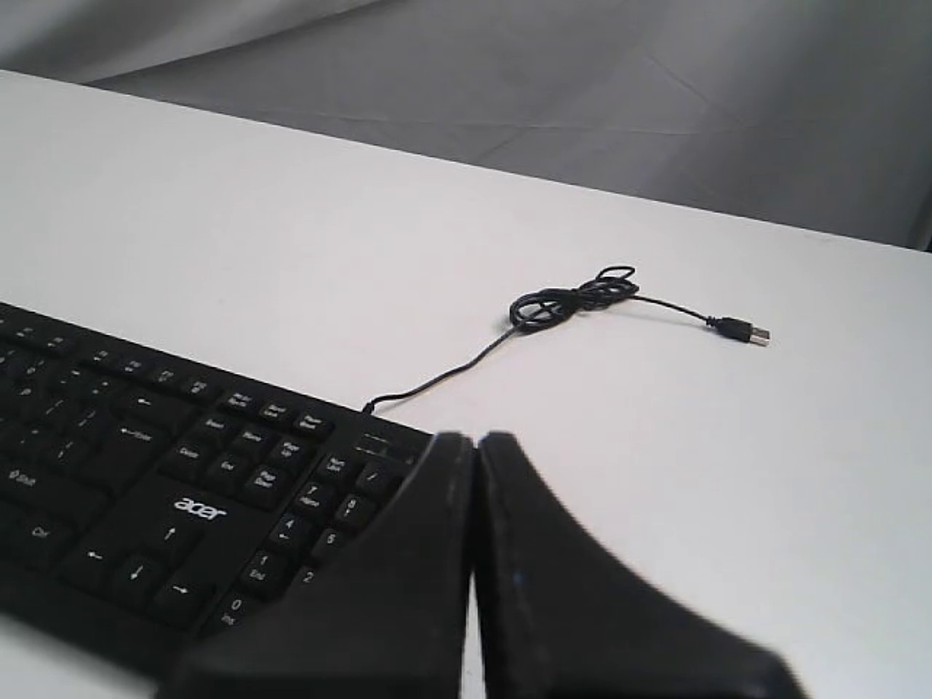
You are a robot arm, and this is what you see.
gap between jaw tips and the keyboard at 160,481?
Approx. 23.3cm.

